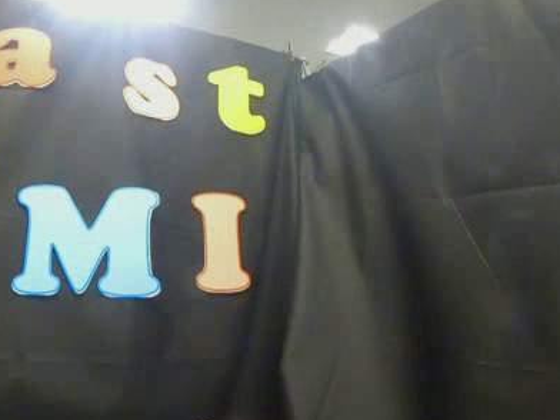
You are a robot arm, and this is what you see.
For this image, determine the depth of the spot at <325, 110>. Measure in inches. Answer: ~58.9 inches
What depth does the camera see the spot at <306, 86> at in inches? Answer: ~63.0 inches
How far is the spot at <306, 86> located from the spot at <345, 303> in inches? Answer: ~34.2 inches
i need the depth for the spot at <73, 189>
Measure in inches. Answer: ~42.4 inches
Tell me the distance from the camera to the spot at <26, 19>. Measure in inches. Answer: ~46.1 inches
